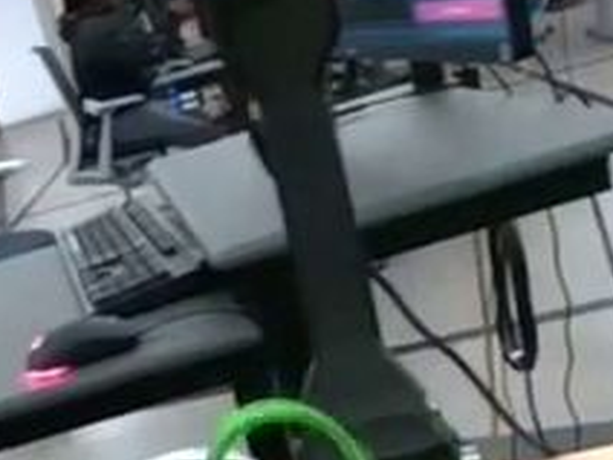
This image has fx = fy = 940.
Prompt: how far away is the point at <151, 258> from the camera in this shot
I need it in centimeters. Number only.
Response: 112.3

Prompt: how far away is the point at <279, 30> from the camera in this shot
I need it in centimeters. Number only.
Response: 52.8

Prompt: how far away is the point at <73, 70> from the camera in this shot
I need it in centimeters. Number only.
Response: 368.4

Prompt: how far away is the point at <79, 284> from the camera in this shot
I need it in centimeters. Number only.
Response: 113.3

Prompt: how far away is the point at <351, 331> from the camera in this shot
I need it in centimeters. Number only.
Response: 52.3

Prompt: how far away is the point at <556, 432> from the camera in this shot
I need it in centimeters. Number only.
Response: 230.1

